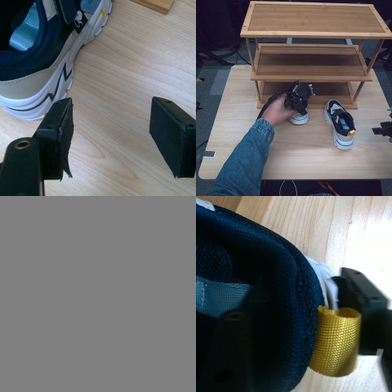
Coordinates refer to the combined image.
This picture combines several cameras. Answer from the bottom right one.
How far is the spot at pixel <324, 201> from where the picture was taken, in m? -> The spot at pixel <324, 201> sits about 0.169 meters away.
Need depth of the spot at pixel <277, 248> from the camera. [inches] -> That's 3.9 inches.
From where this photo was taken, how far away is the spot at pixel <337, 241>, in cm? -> 17.0 centimeters or so.
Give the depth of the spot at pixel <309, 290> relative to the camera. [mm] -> About 91 millimeters.
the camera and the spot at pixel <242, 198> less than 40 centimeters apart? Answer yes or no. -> Yes
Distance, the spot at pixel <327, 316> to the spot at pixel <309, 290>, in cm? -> Roughly 1.5 centimeters.
